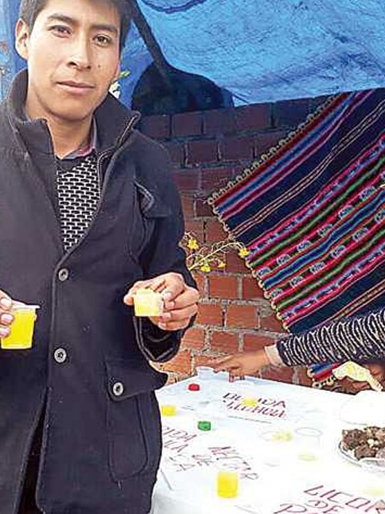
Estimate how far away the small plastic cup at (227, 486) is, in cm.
175.2
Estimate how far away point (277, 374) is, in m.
3.838
